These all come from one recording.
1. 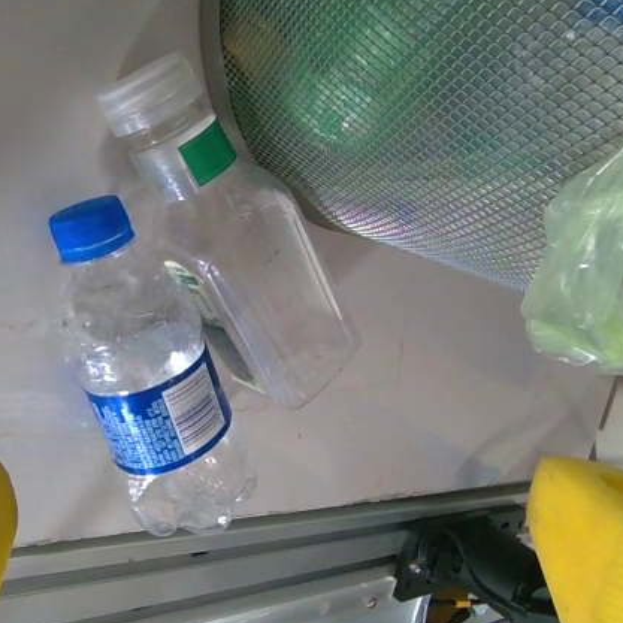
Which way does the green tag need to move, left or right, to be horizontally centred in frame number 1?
Right
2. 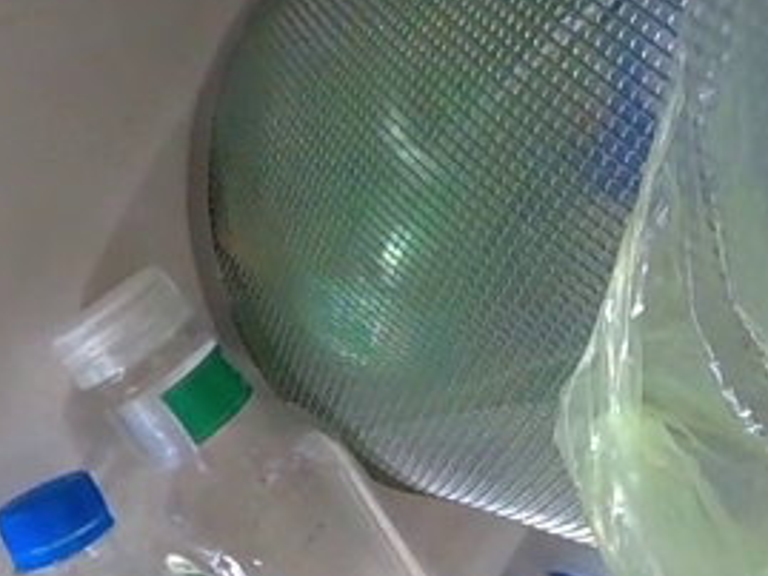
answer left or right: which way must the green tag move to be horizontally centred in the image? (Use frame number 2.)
Right
